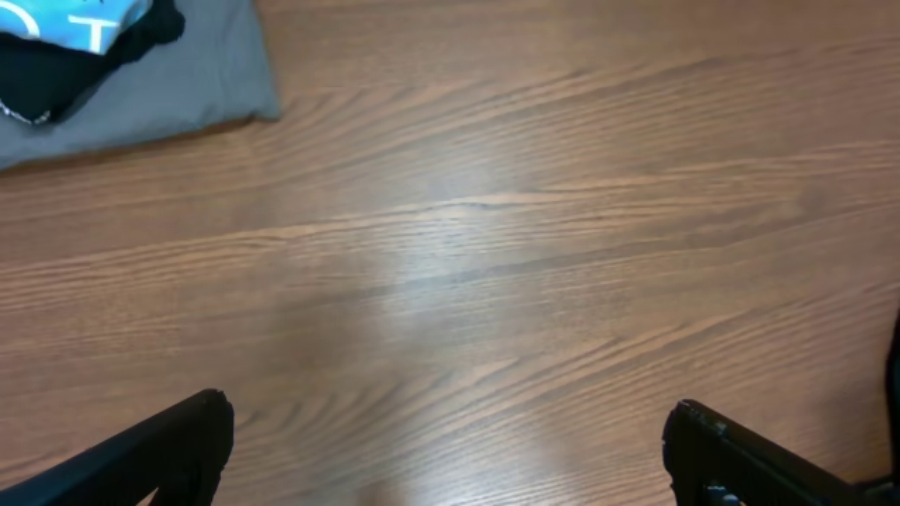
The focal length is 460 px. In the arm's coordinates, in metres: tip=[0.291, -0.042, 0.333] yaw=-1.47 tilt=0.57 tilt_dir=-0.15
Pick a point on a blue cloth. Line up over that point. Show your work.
Blue cloth: pixel (79, 26)
Going straight down, the gripper lands at: (392, 323)
Gap right in the image ≈ -0.225 m
Gap up in the image ≈ 0.210 m
Image right, in the arm's axes = (cos(yaw), sin(yaw)) = (cos(-1.47), sin(-1.47)) = (0.101, -0.995)
Image up, in the arm's axes = (-sin(yaw), cos(yaw)) = (0.995, 0.101)
Move = gap right × image right + gap up × image up = -0.225 × (0.101, -0.995) + 0.210 × (0.995, 0.101) = (0.186, 0.245) m
Target = tip + move = (0.291, -0.042) + (0.186, 0.245) = (0.477, 0.203) m
Length of the move = √(0.186² + 0.245²) = 0.308 m
Lined up before moving (within 0.02 m)? 0.308 ≥ 0.02, so no
